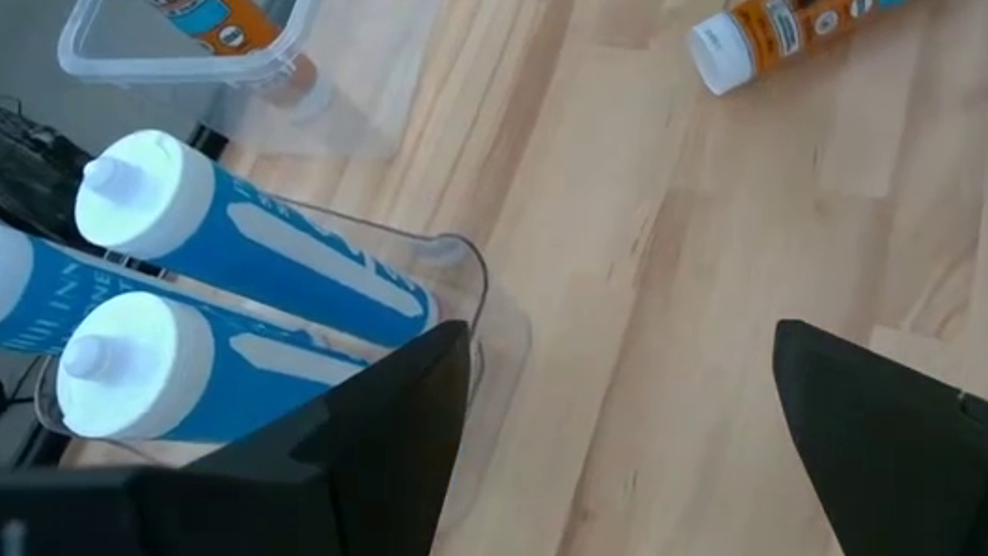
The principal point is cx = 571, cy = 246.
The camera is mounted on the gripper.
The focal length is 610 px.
Input: Provide the 3D position vector of the white-capped blue cylinder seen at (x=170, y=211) in the camera's frame, axes x right, y down, z forward, in millimetres.
Output: -145, -13, 216
Input: Please report the offset of the blue-and-white tube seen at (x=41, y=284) from the fingertips as a signed x, y, z triple in millimetres along the camera axes x right, y down, z forward.
Output: -228, -4, 136
